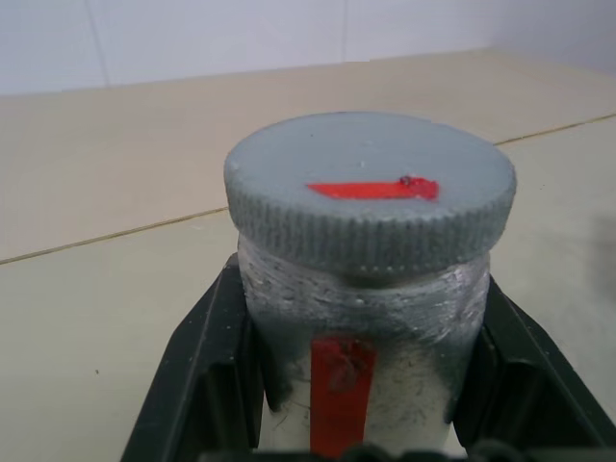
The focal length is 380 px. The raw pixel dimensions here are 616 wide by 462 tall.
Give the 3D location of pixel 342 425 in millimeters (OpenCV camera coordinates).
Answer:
(6, 33, 65)

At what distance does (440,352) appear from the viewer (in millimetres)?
60

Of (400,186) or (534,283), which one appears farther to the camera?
(534,283)

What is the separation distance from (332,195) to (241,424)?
42mm

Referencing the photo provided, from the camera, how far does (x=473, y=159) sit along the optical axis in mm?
63

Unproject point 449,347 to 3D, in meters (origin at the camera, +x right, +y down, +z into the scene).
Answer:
(0.022, 0.018, 0.061)

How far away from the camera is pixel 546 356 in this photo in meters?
0.061

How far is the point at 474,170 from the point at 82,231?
0.234 meters

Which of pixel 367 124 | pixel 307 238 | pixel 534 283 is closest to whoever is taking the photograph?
pixel 307 238

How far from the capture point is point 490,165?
0.061 meters

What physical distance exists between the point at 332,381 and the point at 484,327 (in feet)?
0.093

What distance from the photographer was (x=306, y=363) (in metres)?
0.062

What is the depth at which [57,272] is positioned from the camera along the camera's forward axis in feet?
0.647

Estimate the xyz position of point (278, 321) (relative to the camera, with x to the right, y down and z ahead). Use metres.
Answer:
(-0.005, 0.014, 0.061)

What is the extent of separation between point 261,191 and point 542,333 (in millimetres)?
53

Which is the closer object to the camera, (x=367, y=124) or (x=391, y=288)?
(x=391, y=288)

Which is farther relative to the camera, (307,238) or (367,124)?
(367,124)

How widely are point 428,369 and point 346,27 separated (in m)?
0.692

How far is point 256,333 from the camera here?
6.8 cm

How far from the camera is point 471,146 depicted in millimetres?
67

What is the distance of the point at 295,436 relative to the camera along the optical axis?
0.239ft

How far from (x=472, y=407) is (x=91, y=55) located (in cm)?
60.3

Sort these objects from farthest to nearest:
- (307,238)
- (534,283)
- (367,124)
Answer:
1. (534,283)
2. (367,124)
3. (307,238)
